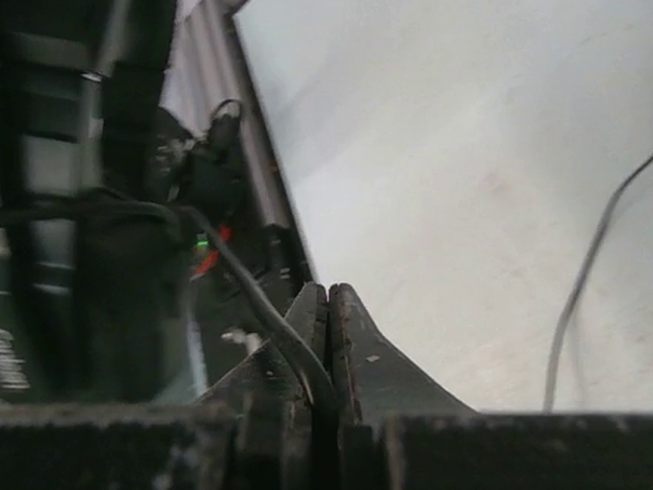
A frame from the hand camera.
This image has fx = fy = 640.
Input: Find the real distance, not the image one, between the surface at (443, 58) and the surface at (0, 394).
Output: The Euclidean distance from the surface at (443, 58) to the surface at (0, 394) measures 40.6 centimetres.
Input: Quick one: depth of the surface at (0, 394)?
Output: Looking through the camera, the surface at (0, 394) is about 19.3 centimetres away.
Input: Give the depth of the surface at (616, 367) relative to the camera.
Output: The surface at (616, 367) appears at a camera distance of 35.3 centimetres.
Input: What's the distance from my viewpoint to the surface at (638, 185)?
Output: The depth of the surface at (638, 185) is 37.0 centimetres.
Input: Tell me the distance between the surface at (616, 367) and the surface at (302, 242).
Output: The surface at (616, 367) and the surface at (302, 242) are 27.9 centimetres apart.
